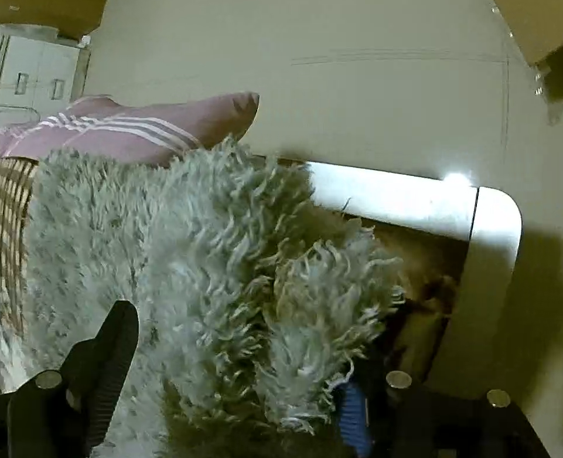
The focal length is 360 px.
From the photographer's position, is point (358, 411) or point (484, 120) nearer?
point (358, 411)

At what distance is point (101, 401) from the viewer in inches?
2.78

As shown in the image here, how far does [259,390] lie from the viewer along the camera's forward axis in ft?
0.34

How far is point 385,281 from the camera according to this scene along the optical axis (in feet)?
0.33

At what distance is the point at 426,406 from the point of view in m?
0.07

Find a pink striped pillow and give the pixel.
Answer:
[137,128]

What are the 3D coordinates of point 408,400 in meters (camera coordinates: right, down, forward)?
(0.031, 0.039, 0.074)

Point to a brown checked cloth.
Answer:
(5, 228)

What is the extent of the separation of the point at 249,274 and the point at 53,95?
2256mm

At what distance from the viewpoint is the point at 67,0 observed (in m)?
1.52

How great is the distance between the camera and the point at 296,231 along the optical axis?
4.51 inches

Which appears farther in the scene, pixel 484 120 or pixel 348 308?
pixel 484 120

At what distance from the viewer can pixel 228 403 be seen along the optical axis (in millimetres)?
108

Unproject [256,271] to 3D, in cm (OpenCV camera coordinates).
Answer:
(-0.8, 1.3, 11.2)

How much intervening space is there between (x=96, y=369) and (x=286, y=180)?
0.257ft

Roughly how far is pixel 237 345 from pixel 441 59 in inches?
27.72

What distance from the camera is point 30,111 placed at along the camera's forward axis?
1651 mm

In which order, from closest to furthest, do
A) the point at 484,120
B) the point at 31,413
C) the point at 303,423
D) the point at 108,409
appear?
the point at 31,413
the point at 108,409
the point at 303,423
the point at 484,120

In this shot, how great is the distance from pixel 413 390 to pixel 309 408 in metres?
0.03
